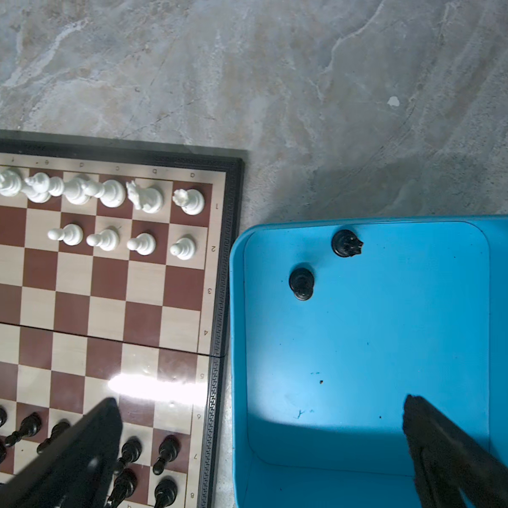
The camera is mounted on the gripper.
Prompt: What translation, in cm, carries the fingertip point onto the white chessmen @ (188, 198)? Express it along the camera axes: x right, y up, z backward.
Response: -4.8, 8.4, -10.2

